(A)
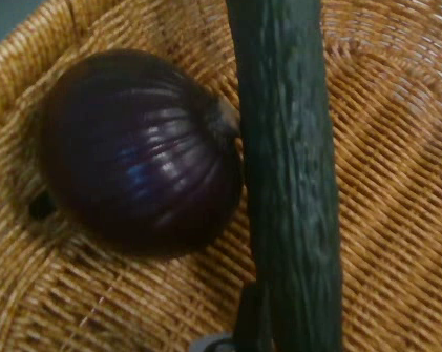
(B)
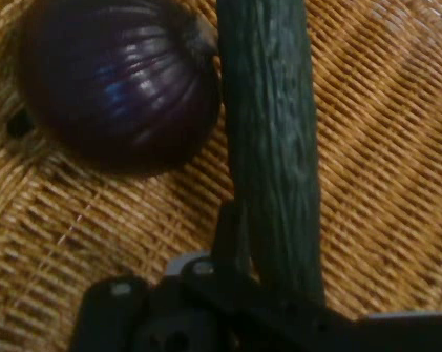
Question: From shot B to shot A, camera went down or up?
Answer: up

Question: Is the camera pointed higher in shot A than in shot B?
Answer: yes

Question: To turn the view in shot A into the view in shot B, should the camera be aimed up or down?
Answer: down

